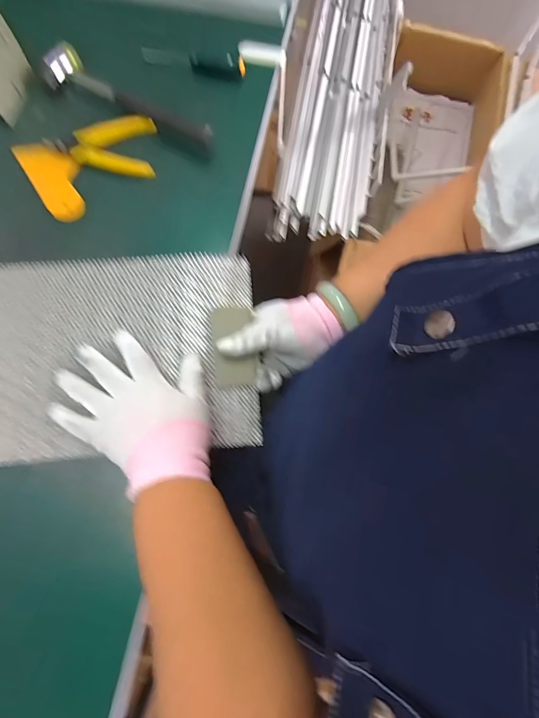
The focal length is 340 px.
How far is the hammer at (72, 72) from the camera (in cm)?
41.7
